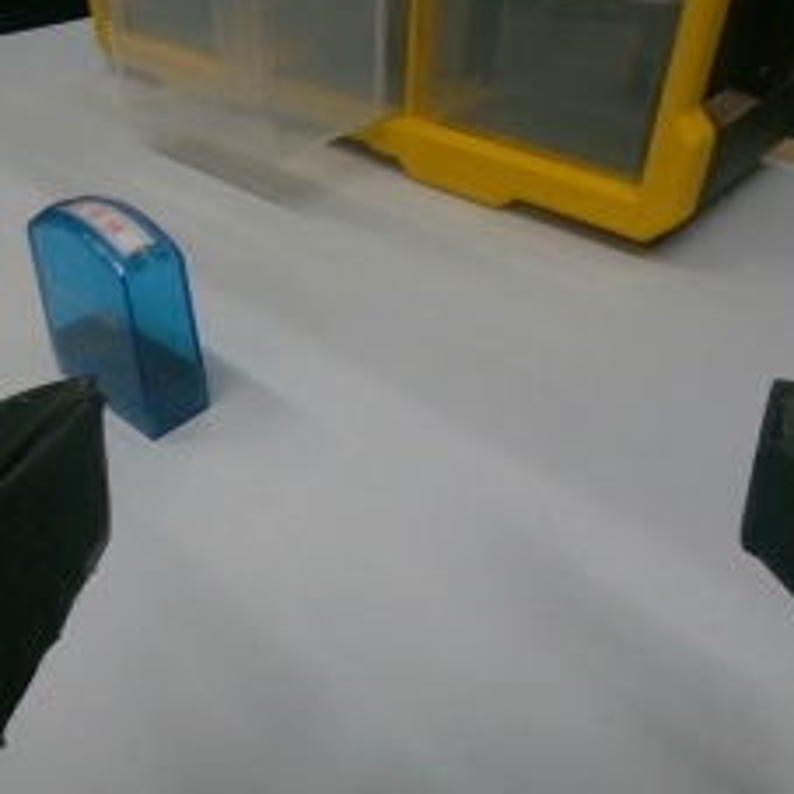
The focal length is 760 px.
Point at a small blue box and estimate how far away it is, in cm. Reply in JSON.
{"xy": [110, 260], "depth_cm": 18.9}
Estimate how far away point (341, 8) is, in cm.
30.6
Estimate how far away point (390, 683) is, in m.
0.158
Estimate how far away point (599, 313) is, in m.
0.268
